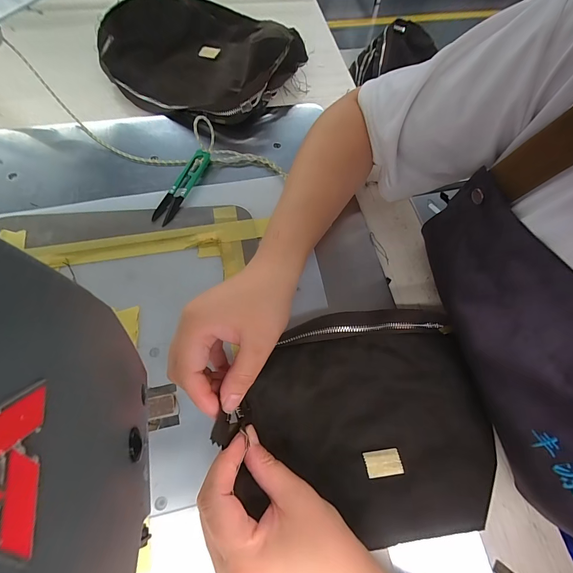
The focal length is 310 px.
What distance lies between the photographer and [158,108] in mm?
407

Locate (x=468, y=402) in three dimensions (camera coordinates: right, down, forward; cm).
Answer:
(16.2, 10.3, 27.4)

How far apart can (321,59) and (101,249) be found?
0.434 metres

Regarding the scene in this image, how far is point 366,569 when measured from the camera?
0.182 meters

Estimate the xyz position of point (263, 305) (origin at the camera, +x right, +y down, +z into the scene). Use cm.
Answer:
(-1.7, 1.4, 22.1)

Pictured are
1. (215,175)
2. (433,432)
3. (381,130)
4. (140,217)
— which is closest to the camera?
(433,432)

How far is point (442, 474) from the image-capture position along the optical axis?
250 mm

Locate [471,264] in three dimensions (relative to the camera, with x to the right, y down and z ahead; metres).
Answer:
(0.145, -0.018, 0.242)

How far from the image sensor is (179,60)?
0.437 m

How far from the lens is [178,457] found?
0.252 meters

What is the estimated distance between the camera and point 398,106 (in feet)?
0.893

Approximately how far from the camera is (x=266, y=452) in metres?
0.215

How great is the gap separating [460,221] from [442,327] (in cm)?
10.2

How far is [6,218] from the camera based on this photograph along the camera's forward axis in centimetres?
32.4

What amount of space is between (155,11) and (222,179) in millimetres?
281

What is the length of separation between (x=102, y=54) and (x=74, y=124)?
0.120m

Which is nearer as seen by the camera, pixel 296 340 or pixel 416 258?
pixel 296 340

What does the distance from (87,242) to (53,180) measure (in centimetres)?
10.1

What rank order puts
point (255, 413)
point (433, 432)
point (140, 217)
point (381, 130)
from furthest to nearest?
point (140, 217) → point (381, 130) → point (433, 432) → point (255, 413)

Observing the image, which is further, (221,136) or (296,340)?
(221,136)

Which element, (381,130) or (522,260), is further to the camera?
(381,130)

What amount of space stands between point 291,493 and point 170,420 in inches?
4.75

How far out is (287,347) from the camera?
26.6 centimetres
